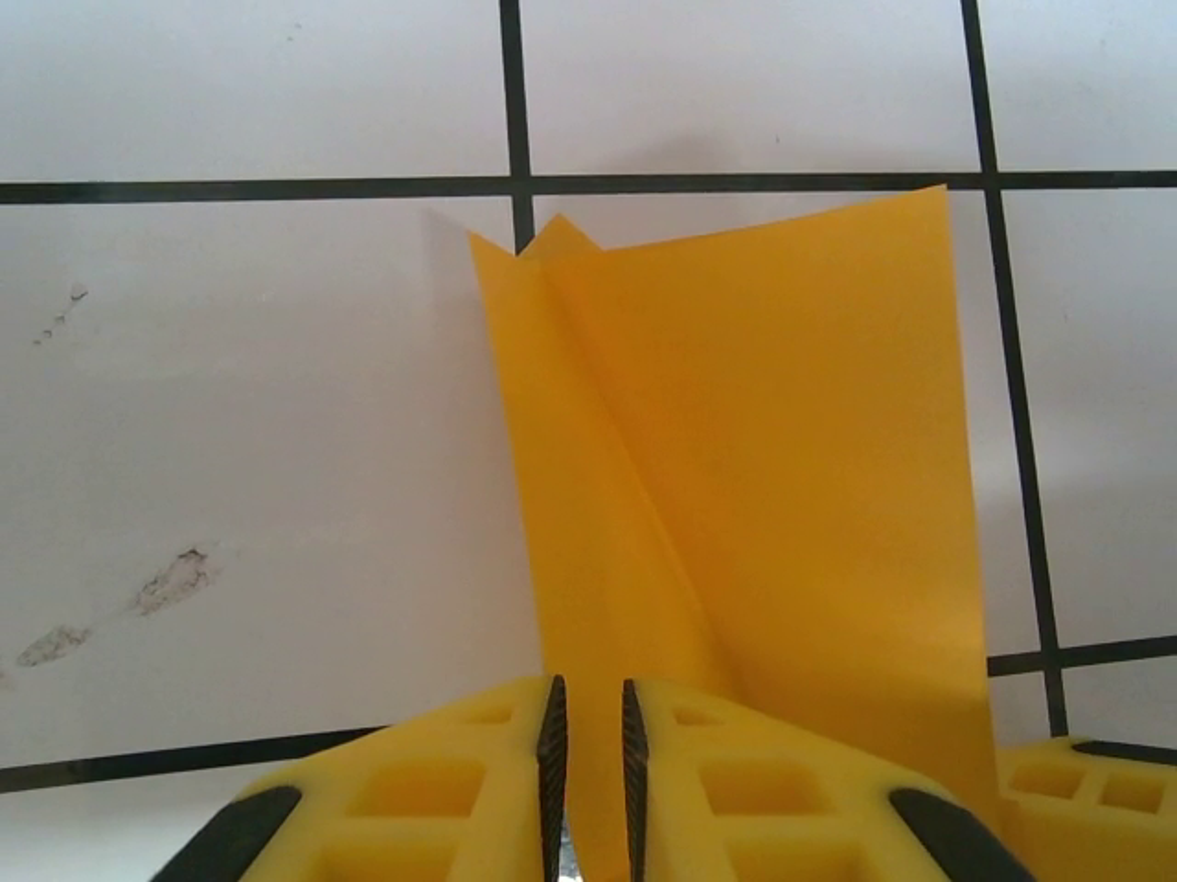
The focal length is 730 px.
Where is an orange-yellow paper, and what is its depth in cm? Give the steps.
Pixel: (738, 403)
Edges: (531, 558), (971, 491)
Size in the image = √((971 − 531)² + (558 − 491)²) = 445 px
Physical size ≈ 8.7 cm
Depth = focal length × physical size ÷ size in the image = 730 × 8.7 ÷ 445 = 14.3 cm
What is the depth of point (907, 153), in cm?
15.1
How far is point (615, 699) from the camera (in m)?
0.13
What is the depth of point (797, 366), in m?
0.14
